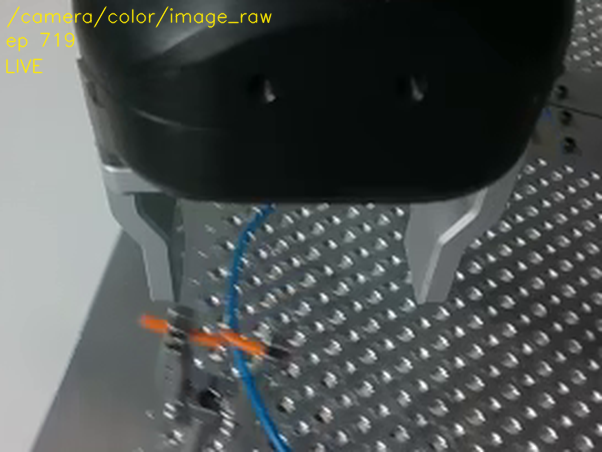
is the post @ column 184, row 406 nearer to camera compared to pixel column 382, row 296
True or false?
true
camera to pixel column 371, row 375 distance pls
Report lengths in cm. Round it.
36
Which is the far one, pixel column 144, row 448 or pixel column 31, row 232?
pixel column 31, row 232
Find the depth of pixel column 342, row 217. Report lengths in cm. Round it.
43
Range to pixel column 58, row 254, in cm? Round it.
37
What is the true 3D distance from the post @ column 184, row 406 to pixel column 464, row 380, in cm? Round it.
21
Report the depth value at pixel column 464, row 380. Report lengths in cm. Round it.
37
